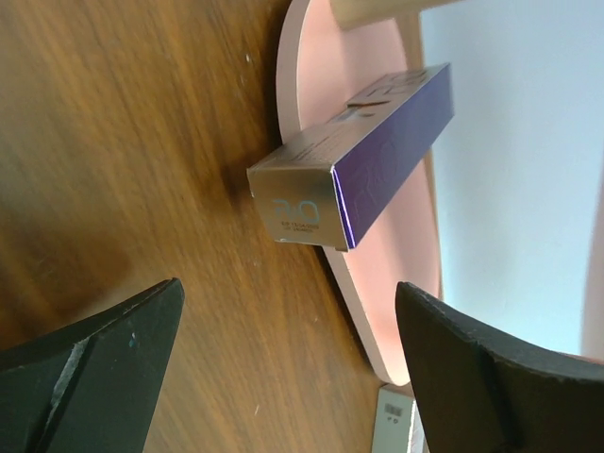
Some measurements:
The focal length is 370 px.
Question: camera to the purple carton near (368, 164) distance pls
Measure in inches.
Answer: Roughly 6.7 inches.

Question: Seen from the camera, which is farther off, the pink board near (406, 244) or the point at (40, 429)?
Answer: I'd go with the pink board near (406, 244).

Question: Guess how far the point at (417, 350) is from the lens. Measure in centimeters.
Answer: 12.1 centimeters, roughly.

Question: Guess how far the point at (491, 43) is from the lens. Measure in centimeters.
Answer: The camera is 45.0 centimeters from the point at (491, 43).

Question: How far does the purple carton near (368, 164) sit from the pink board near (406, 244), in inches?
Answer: About 7.7 inches.

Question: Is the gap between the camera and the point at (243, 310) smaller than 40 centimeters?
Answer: yes

